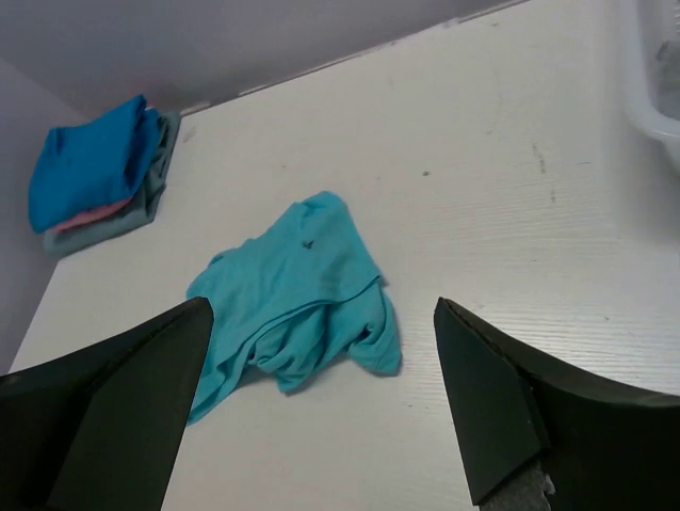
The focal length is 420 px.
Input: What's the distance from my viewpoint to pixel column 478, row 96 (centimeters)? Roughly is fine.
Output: 45cm
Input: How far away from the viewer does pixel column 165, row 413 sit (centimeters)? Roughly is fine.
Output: 11cm
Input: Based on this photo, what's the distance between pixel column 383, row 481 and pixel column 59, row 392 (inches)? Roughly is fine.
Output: 12in
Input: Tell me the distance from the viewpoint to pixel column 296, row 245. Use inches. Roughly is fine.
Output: 17in
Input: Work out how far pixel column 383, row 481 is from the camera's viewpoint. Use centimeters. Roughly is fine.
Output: 33cm
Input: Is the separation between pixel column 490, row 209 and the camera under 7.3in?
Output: nope
